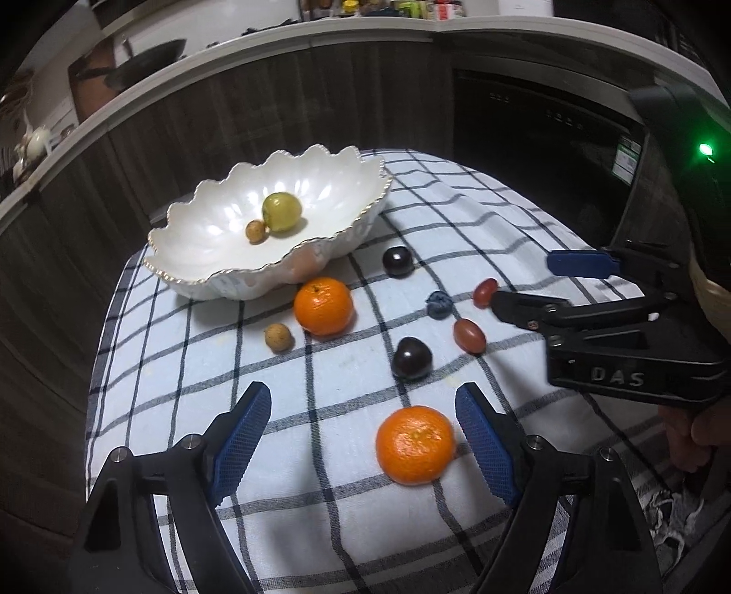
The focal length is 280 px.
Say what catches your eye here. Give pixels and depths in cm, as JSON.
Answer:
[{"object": "bowl", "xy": [219, 278], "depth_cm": 18.2}, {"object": "small nut", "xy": [255, 231], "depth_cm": 29.8}, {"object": "apple", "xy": [282, 212], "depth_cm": 28.6}]

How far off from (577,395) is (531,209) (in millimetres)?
244

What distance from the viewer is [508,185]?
626 millimetres

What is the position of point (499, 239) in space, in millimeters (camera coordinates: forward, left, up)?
(265, -145, 77)

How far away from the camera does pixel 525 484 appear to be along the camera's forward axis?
5.6 centimetres

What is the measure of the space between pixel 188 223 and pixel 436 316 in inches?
12.81

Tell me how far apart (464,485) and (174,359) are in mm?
257

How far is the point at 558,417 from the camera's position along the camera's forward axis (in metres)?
0.14

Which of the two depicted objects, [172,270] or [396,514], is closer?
[396,514]

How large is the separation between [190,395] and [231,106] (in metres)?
0.70

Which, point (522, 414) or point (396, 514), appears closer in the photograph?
point (396, 514)

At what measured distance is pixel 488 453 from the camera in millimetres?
79

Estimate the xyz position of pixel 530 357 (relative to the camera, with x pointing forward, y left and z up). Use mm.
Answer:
(180, -125, -34)

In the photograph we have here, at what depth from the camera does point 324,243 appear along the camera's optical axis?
0.20m

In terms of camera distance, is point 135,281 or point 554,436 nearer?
point 554,436

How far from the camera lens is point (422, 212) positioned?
12.44 inches

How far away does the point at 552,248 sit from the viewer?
0.24 metres

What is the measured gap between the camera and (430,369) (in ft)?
0.62
